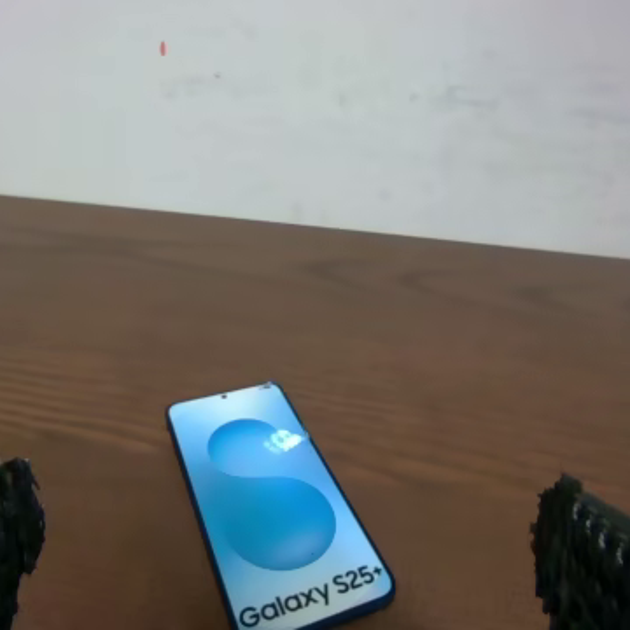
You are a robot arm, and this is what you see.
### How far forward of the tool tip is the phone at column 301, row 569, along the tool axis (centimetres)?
11.0 cm more.

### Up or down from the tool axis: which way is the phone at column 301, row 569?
Go down.

